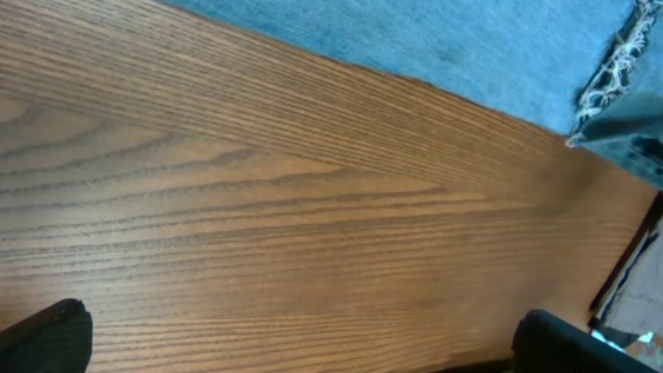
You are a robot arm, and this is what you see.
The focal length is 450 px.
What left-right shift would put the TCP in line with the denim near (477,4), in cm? About 11.5cm right, I think.
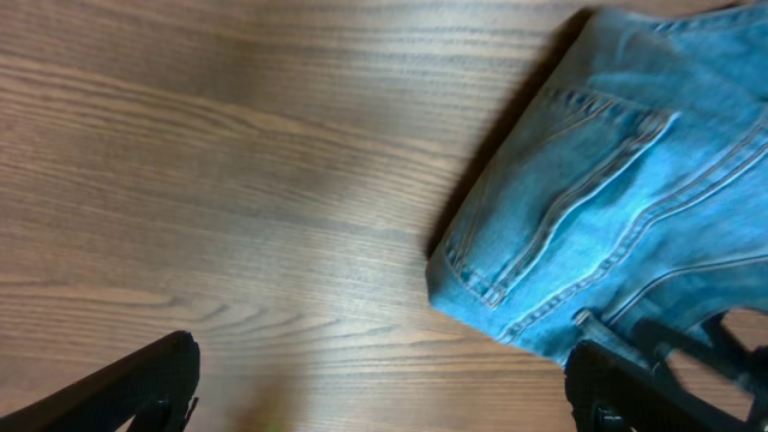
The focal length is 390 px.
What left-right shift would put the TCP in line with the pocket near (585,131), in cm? About 11.7cm right, I think.
